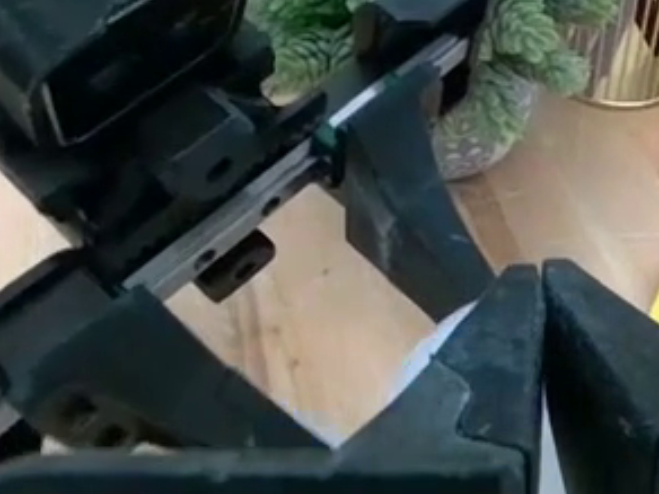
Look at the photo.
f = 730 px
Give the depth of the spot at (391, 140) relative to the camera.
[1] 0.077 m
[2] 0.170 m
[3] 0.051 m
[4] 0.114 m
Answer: 2
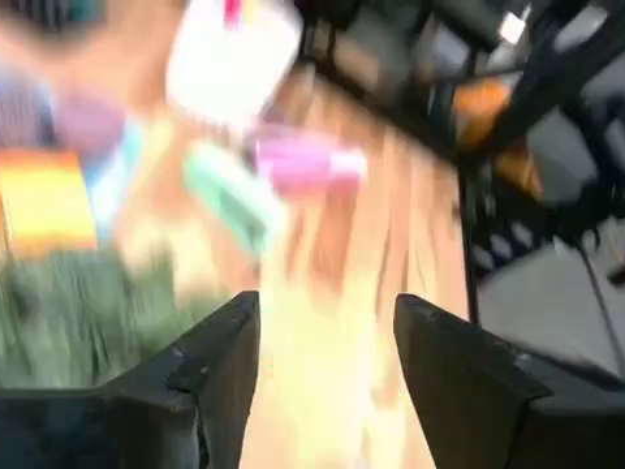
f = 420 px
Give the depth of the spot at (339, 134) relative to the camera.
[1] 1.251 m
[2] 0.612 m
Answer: 2
